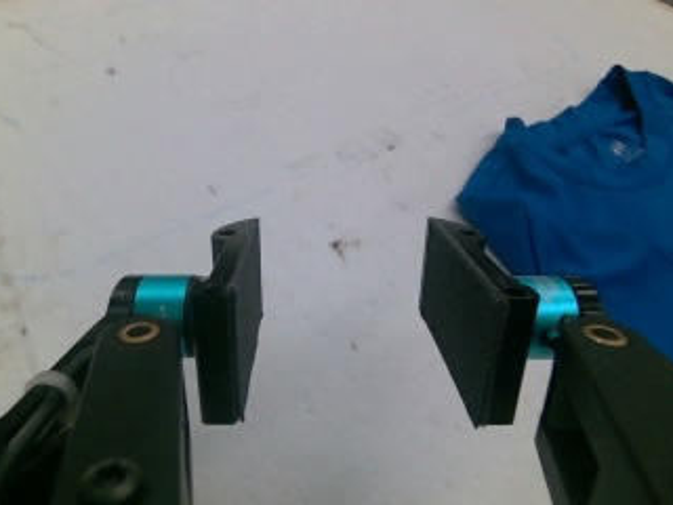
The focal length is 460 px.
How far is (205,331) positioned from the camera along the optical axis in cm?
7.6

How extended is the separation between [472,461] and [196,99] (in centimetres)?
19.6

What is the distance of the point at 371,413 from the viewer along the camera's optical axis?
0.138m

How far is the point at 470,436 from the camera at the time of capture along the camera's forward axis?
141 millimetres

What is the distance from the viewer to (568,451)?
0.073m

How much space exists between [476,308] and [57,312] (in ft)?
0.399

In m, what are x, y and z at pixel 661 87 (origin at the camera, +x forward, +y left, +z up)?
(0.312, -0.211, 0.108)

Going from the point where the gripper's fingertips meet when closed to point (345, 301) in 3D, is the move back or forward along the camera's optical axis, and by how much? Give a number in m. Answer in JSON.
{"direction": "forward", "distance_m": 0.050}

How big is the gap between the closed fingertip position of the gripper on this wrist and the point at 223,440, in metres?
0.056

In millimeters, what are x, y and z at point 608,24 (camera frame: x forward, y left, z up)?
(439, -251, 212)

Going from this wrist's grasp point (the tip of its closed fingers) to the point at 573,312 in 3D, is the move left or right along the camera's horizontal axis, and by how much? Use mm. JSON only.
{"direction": "right", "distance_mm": 39}

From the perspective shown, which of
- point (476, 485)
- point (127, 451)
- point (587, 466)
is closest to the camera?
point (127, 451)

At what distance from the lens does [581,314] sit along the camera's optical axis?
81mm

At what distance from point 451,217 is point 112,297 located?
0.522ft

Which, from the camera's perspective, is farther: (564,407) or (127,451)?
(564,407)

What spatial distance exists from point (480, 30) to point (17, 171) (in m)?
0.338

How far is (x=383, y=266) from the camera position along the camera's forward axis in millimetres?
178

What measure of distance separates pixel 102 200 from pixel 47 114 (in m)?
0.062

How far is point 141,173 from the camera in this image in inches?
7.10

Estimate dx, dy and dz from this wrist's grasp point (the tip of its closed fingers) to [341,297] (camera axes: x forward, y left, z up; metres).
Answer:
(0.051, 0.000, -0.010)

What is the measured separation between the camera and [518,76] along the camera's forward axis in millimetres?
320

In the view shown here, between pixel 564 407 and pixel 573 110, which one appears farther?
pixel 573 110

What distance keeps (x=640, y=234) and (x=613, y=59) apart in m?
0.225

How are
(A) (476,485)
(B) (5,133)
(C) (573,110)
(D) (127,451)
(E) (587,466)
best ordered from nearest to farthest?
(D) (127,451) → (E) (587,466) → (A) (476,485) → (B) (5,133) → (C) (573,110)

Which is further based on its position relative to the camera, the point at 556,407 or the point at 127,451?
the point at 556,407

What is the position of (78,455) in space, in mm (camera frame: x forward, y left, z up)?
(46, 28, -22)

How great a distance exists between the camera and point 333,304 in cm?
16.1
